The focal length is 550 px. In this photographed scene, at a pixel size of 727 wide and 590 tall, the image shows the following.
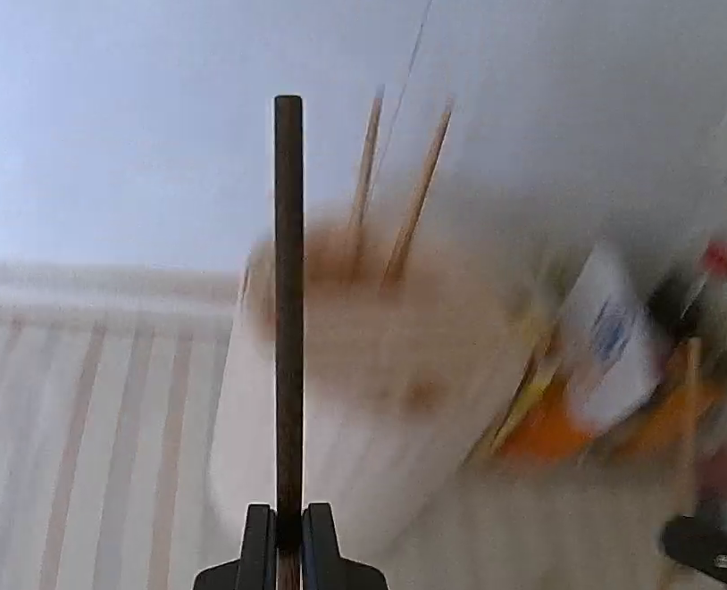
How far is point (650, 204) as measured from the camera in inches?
15.51

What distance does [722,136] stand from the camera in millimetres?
346

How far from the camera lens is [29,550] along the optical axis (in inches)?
10.88

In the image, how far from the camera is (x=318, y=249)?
261 millimetres

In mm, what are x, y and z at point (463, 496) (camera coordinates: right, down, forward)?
(81, 154, 403)

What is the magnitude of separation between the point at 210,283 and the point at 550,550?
0.34m

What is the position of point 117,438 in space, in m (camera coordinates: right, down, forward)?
(-0.175, 0.100, 0.353)

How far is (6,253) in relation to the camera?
1.201 feet

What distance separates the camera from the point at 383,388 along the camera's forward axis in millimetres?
203

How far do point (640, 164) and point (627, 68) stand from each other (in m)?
0.08

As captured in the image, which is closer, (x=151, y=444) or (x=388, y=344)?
(x=388, y=344)

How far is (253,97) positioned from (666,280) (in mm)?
364

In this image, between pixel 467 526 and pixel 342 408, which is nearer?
pixel 342 408

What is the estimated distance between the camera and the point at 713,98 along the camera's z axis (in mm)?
325

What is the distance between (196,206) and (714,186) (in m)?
0.41

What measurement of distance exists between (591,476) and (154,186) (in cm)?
43.2

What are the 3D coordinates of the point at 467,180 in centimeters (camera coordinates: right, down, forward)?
(7.3, -8.0, 37.4)

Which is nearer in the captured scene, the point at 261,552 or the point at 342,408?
the point at 261,552

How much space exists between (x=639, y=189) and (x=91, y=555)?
47.1 centimetres

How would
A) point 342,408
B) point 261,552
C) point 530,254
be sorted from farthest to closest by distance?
point 530,254, point 342,408, point 261,552

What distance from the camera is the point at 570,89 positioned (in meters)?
0.33

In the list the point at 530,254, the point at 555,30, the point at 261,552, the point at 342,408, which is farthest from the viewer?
the point at 530,254

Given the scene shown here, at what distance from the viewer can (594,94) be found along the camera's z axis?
0.33m
